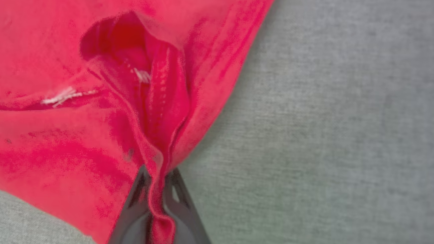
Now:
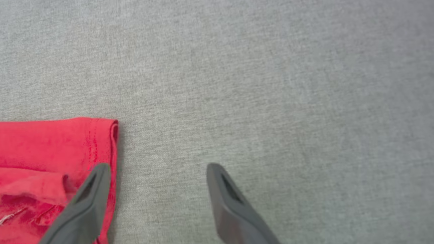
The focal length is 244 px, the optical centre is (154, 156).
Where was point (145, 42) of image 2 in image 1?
[308, 56]
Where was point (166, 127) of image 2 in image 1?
[311, 215]
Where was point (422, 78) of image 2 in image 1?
out of view
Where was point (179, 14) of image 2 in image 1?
[378, 19]
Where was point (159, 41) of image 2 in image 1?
[333, 61]
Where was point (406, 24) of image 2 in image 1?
out of view
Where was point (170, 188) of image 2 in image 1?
out of view
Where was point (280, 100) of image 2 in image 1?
out of view
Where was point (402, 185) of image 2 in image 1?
out of view
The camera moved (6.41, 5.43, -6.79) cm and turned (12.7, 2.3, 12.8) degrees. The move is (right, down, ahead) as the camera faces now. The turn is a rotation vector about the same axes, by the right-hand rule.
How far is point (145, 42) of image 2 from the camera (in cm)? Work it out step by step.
Match in image 1: (308, 56)
Lens distortion: small
Corrected for the turn = (308, 56) rotated by (-12.7, -2.3, -12.8) degrees = (266, 89)
Shift in x = 266 - 145 = 121 px
Pixels from centre = 266 - 154 = 112 px
Depth = (focal length · move right - pixels from centre · move ahead) / shift = (244 · 6.41 - 112 · (-6.79)) / 121 = (1564.04 - (-760.48)) / 121 = 2324.52 / 121 = 19.2 cm
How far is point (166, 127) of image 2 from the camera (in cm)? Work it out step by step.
Match in image 1: (311, 215)
Lens distortion: small
Corrected for the turn = (311, 215) rotated by (-12.7, -2.3, -12.8) degrees = (323, 235)
Shift in x = 323 - 166 = 157 px
Pixels from centre = 323 - 154 = 169 px
Depth = (focal length · move right - pixels from centre · move ahead) / shift = (244 · 6.41 - 169 · (-6.79)) / 157 = (1564.04 - (-1147.51)) / 157 = 2711.55 / 157 = 17.3 cm
